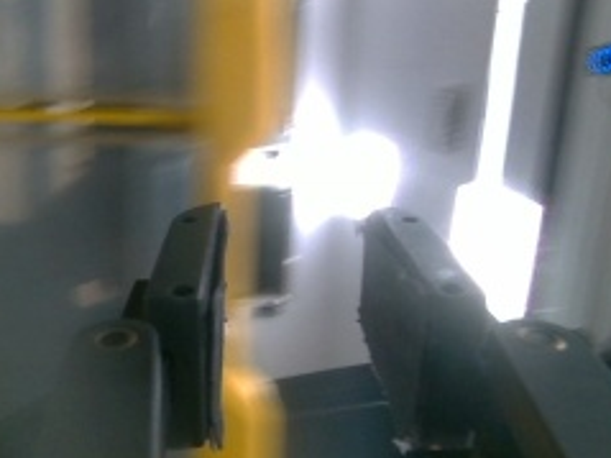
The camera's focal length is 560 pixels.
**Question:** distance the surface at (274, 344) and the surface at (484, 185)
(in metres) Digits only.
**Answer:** 1.743

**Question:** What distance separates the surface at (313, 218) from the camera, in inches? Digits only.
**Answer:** 156.4

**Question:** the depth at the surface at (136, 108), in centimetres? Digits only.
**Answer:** 9.7

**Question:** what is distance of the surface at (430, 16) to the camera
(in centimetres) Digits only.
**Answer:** 329.3

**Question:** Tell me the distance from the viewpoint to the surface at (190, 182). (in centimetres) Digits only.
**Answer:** 10.1

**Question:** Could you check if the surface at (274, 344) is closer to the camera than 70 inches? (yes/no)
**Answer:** No

